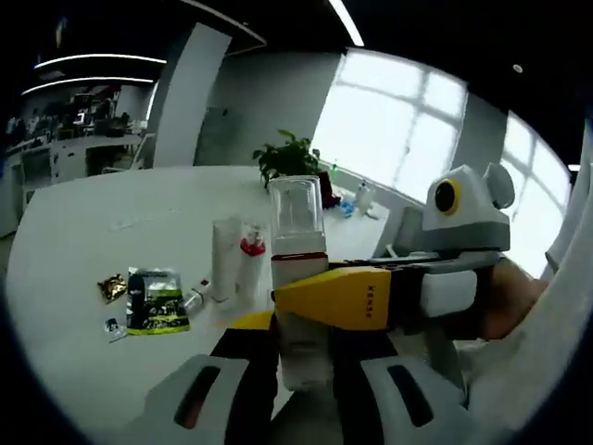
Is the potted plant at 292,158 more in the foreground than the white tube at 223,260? no
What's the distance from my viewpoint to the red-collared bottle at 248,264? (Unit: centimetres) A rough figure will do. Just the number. 31
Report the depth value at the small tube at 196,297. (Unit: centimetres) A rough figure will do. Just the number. 29
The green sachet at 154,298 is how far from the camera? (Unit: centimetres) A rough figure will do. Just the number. 26
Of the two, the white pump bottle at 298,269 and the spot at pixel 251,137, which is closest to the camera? white pump bottle at 298,269
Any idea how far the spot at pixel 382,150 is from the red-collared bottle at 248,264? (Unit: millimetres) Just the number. 2345
